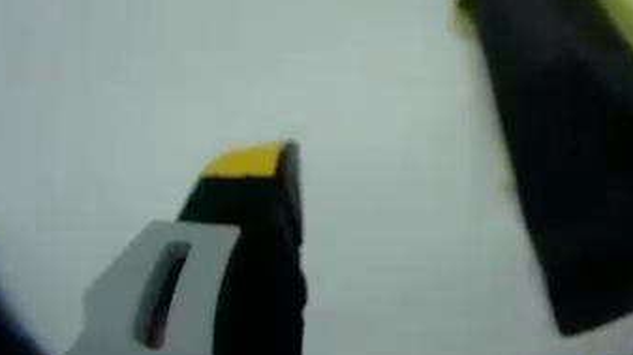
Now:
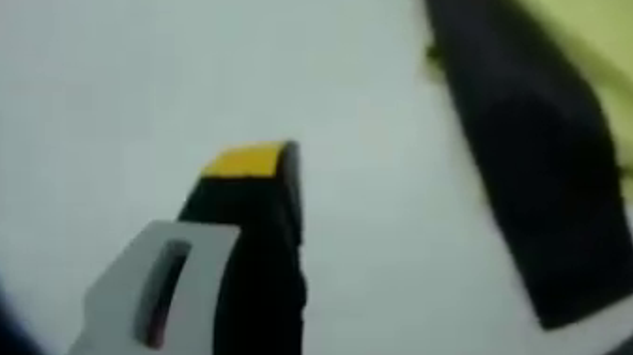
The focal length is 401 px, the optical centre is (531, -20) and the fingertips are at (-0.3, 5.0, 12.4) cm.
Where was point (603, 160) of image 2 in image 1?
out of view
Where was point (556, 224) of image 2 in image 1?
[589, 216]
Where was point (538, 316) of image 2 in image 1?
[556, 318]
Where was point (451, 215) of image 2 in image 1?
[473, 196]
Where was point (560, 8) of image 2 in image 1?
out of view
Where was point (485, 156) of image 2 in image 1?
[514, 131]
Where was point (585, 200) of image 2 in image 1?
[620, 190]
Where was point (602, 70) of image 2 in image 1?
out of view
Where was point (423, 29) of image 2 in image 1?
out of view
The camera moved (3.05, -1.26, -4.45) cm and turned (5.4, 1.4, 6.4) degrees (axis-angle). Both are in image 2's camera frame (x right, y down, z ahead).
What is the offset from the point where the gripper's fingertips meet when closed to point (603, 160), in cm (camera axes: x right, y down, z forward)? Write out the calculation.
Same point in image 1: out of view, so can't triangulate
Depth ≈ 28.2 cm
Right of the camera ≈ 5.5 cm
Down from the camera ≈ 13.8 cm
From the fingertips = (right, down, depth) − fingertips = (5.5, 13.8, 28.2) − (-0.3, 5.0, 12.4) = (5.8, 8.8, 15.8) cm
Is that point where the fingertips would close? no
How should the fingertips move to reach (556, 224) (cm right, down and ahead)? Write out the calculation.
Same point in image 1: (589, 216)
Lens distortion: too large to triangulate
Depth ≈ 25.2 cm
Right of the camera ≈ 1.8 cm
Down from the camera ≈ 17.8 cm
From the fingertips = (right, down, depth) − fingertips = (1.8, 17.8, 25.2) − (-0.3, 5.0, 12.4) = (2.1, 12.8, 12.8) cm
Is that point where the fingertips would close? no
